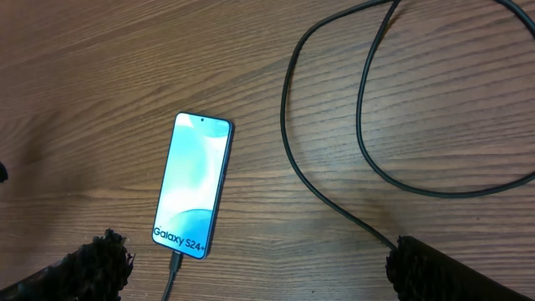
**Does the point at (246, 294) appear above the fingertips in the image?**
No.

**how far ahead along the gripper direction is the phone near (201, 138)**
Approximately 0.210m.

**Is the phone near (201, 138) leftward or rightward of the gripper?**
Left.

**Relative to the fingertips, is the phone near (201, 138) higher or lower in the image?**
Higher.

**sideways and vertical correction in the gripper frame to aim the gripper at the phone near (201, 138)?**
Left by 0.072m, down by 0.045m.

